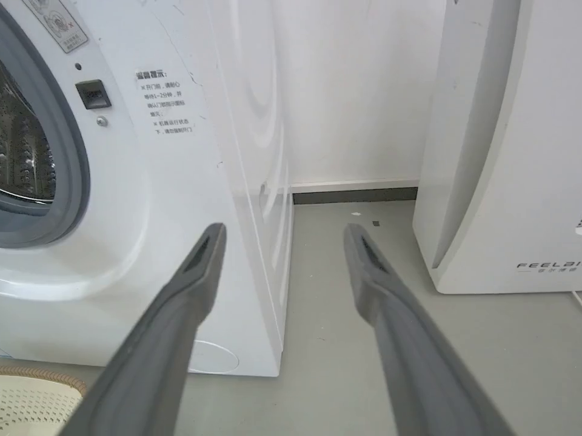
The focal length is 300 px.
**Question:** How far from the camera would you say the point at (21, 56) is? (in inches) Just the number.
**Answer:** 8.5

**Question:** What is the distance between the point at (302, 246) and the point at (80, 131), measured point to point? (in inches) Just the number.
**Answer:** 22.5

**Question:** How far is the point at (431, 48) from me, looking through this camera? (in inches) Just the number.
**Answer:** 24.1

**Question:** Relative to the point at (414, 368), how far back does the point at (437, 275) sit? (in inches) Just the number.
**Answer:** 20.4

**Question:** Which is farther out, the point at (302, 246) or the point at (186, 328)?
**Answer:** point at (302, 246)

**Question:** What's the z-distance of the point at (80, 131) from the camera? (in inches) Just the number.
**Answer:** 10.2

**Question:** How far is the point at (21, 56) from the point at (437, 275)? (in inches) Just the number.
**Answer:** 26.0

